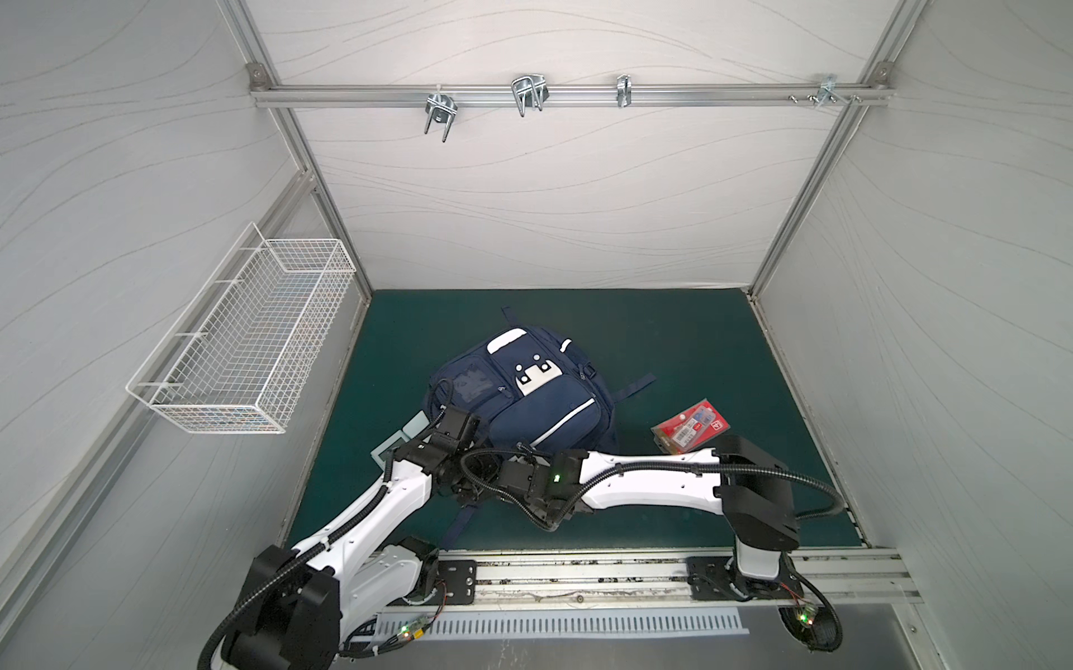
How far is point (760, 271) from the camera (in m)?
1.218
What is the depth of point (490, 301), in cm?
122.9
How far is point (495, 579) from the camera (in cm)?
76.5
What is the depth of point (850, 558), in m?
0.795
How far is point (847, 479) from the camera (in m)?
0.937
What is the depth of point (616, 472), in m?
0.518
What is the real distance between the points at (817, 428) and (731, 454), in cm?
72.4
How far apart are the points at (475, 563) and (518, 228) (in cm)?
79.5
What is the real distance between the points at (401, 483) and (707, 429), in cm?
68.8
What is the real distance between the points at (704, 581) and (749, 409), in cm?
41.4
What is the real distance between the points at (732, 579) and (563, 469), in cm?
44.8
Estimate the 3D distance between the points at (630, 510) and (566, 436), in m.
0.356
